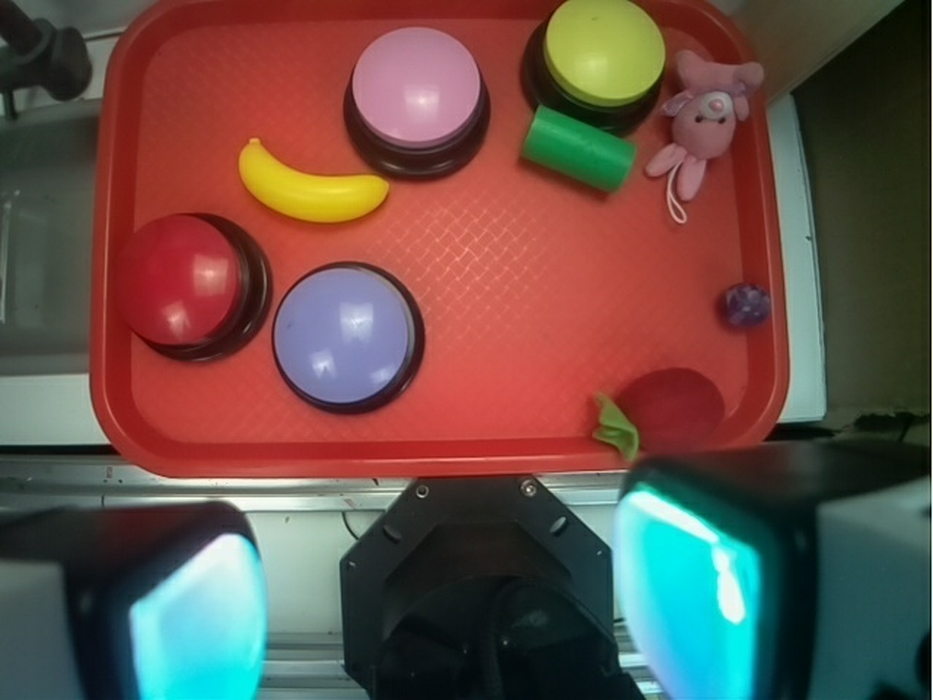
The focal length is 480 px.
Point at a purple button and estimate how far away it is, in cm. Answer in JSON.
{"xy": [347, 333], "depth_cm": 24.7}
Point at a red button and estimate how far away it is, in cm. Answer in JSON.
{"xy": [184, 282], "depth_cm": 25.0}
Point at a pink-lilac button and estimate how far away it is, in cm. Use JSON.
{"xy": [417, 89], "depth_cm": 26.1}
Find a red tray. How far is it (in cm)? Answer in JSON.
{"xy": [496, 263], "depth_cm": 28.9}
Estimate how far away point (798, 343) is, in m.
0.29
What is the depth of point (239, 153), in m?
0.28
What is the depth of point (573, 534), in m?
0.27
